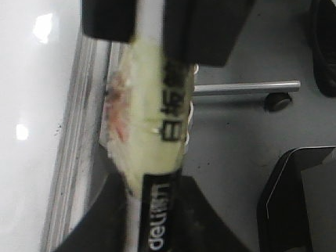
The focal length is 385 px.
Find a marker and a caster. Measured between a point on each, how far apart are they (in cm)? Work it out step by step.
Marker: pixel (155, 188), depth ≈ 9.5 cm
Caster: pixel (280, 100), depth ≈ 109.8 cm
Difference in the image plane ≈ 36.5 cm
Depth difference = 109.8 - 9.5 = 100.3 cm
Straight-line distance = sqrt(difference in the image plane^2 + depth difference^2) = sqrt(36.5^2 + 100.3^2) = 106.7 cm
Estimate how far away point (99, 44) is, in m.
0.223
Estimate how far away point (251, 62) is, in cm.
117.3
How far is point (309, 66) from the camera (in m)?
1.143
